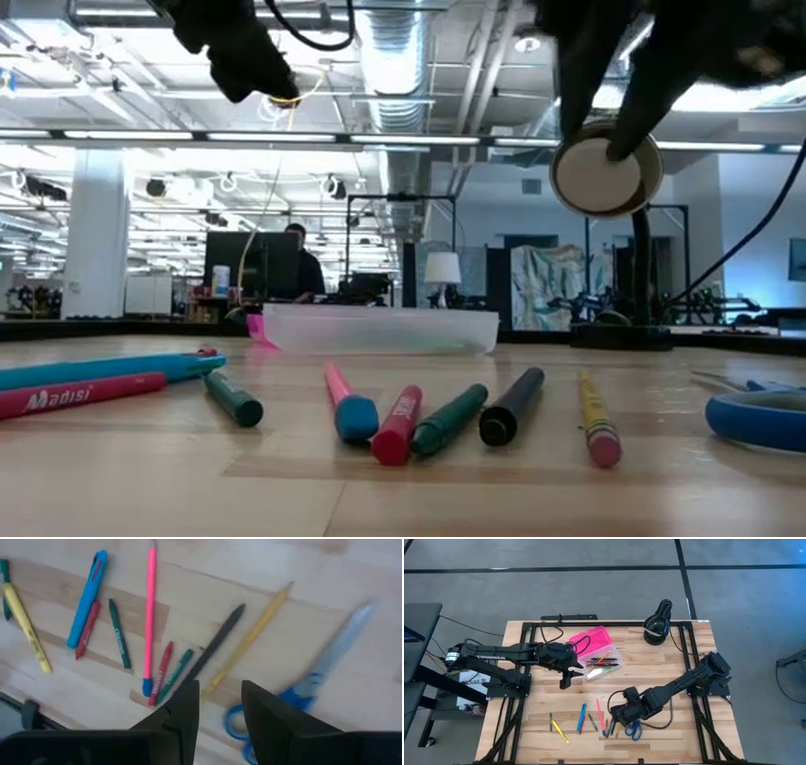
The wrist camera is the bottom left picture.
The gripper's remaining advance to be level with the dark pencil at pixel x=212, y=652 is 113 mm.
The gripper's remaining advance to be level with the yellow pencil at pixel x=252, y=639 is 105 mm.
The gripper's remaining advance to be level with the red crayon at pixel x=162, y=670 is 126 mm.
The gripper's remaining advance to be level with the long pink pen at pixel x=151, y=613 is 140 mm.
The alignment correction needed for the long pink pen at pixel x=151, y=613 in the gripper's frame is 68 mm to the left and 16 mm up.
